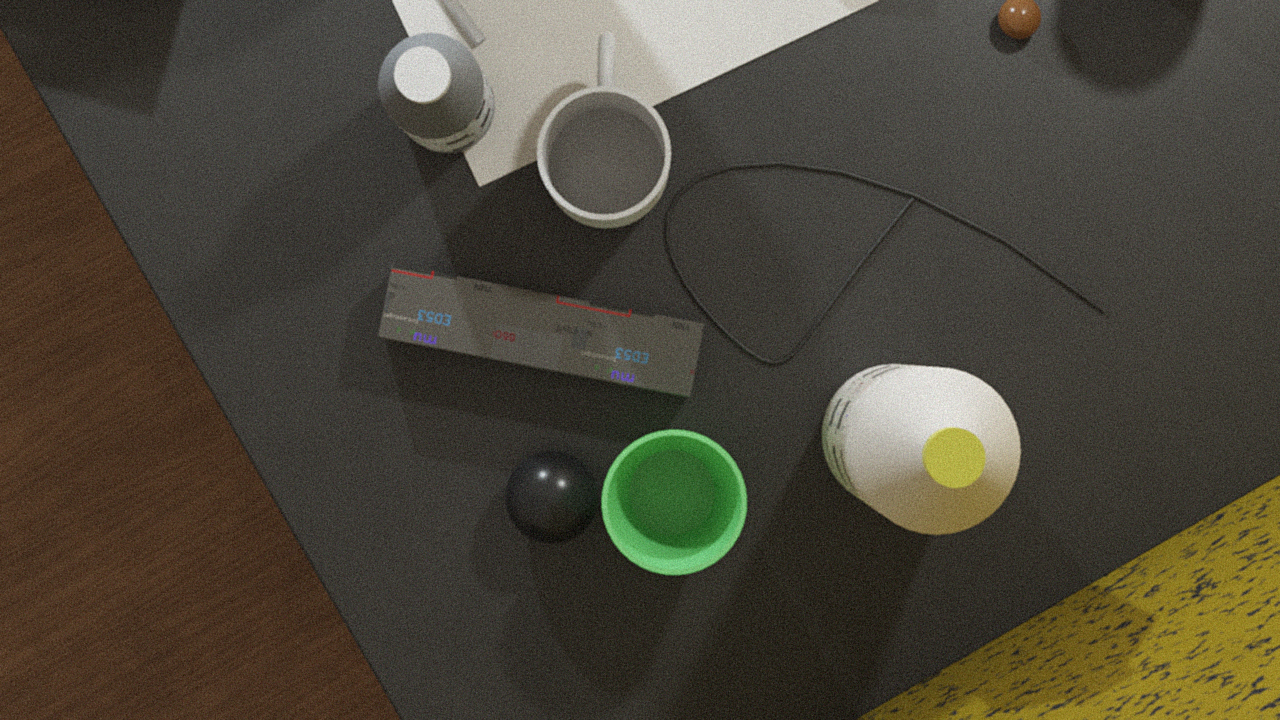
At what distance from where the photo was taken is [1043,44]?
5.138 ft

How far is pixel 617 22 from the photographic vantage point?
5.133 ft

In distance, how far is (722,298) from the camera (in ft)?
5.14

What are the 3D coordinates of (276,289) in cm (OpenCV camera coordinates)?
(-22.5, -4.4, 156.7)

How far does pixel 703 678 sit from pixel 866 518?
0.14 meters

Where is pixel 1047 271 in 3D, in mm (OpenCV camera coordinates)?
(252, -55, 1564)

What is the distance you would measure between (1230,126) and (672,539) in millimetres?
429

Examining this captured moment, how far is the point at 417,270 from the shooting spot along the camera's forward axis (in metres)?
1.52

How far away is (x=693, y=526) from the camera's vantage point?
156.4 cm

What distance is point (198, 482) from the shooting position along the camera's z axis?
2217 millimetres

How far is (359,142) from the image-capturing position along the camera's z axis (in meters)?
1.57

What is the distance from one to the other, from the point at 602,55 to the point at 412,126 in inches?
4.88

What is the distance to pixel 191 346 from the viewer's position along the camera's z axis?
1.57 meters

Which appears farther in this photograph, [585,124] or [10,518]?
[10,518]

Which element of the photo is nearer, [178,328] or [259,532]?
[178,328]

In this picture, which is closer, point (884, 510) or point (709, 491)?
point (884, 510)

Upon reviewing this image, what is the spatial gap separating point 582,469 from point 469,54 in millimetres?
264
